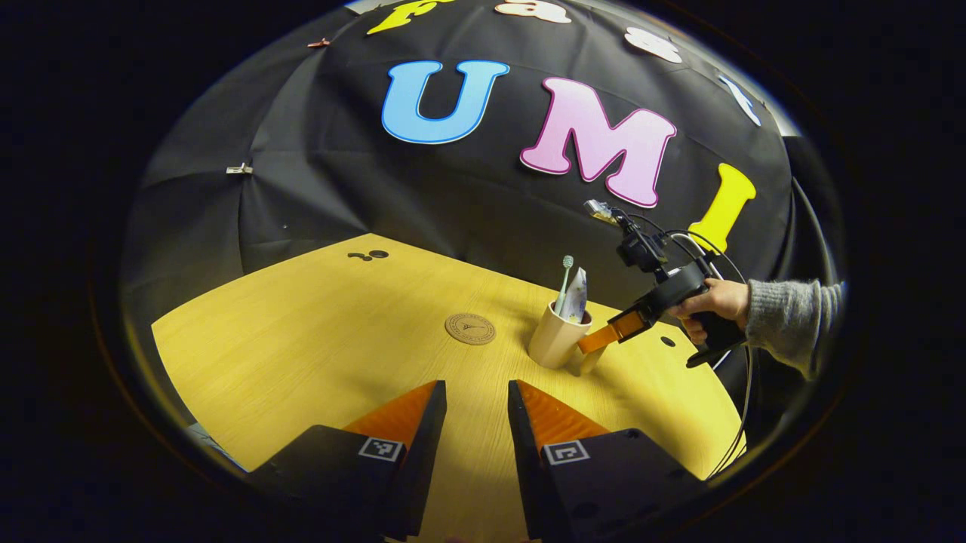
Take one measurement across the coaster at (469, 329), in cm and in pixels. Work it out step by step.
Real span ≈ 9.4 cm
Edges: (445, 325), (495, 333)
Apparent span = sqrt((495 - 445)^2 + (333 - 325)^2) = 51 px
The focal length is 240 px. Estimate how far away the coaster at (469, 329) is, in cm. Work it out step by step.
Distance from the camera = focal length * real span / apparent span = 240 * 9.4 / 51 = 44.2 cm
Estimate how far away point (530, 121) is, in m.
0.435
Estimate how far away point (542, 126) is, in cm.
43.7
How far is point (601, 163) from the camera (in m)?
0.450
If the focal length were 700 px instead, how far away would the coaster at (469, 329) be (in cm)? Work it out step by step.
Distance from the camera = focal length * real span / apparent span = 700 * 9.4 / 51 = 129.0 cm
